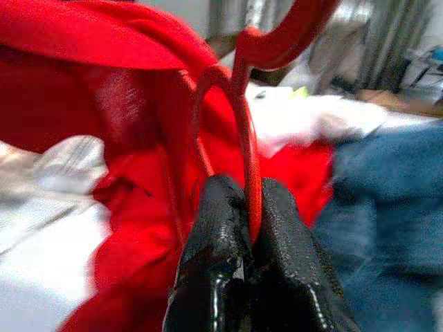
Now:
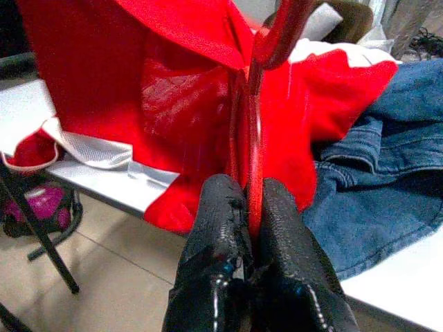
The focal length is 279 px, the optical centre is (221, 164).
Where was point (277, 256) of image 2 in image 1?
on the gripper
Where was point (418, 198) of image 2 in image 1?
[412, 298]
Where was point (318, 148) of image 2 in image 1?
hidden
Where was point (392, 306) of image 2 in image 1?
out of view
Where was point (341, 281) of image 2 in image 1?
out of view
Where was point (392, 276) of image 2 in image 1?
out of view
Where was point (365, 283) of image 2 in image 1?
out of view
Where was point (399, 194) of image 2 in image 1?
[391, 292]
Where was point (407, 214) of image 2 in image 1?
[410, 331]
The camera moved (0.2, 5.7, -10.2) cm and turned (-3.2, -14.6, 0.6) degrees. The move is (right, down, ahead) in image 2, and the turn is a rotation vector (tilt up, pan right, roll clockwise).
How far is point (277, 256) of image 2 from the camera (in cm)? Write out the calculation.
Match in image 1: it moves with the camera, so can't triangulate
Depth ≈ 5.8 cm
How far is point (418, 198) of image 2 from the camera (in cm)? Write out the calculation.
Match in image 1: (412, 298)
Lens distortion: small
Corrected for the turn = (412, 298) rotated by (3.2, 14.6, -0.6) degrees = (535, 307)
Parallax in x = 535 − 418 = 117 px
Pixels from centre = 535 − 221 = 314 px
Depth = (focal length × move right − pixels from centre × move ahead) / parallax = (279 × 0.2 − 314 × (-10.2)) / 117 = (55.8 − (-3202.8)) / 117 = 3258.6 / 117 = 27.9 cm
